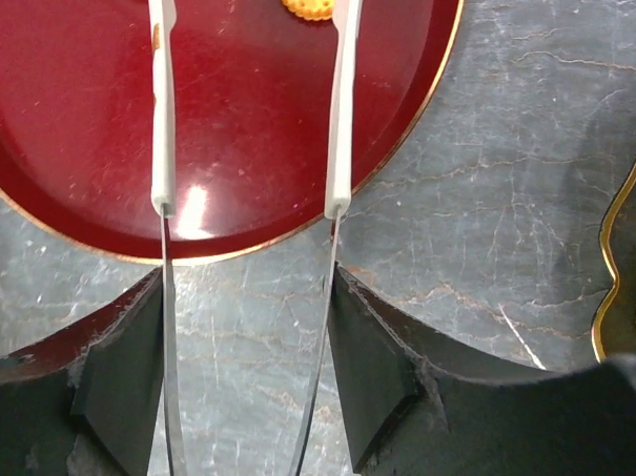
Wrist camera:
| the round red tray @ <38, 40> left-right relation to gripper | left |
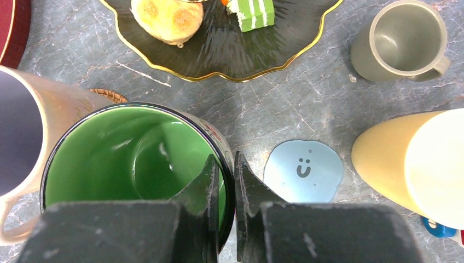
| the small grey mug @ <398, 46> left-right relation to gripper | right |
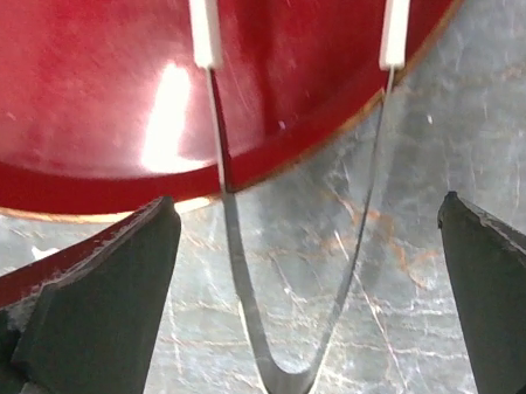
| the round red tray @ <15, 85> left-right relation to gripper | left |
